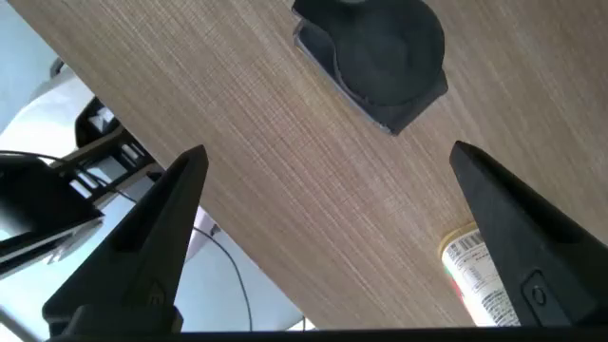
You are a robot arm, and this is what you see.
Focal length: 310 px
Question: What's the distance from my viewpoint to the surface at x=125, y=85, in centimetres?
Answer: 22.8 cm.

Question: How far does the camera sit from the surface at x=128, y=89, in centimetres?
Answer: 22.9 cm.

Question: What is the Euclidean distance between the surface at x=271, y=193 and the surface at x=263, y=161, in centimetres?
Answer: 2.6 cm.

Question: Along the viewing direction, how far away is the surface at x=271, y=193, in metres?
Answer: 0.246 m.

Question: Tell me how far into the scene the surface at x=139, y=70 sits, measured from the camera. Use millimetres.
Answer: 231 mm.

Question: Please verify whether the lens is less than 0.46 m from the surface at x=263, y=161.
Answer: Yes.

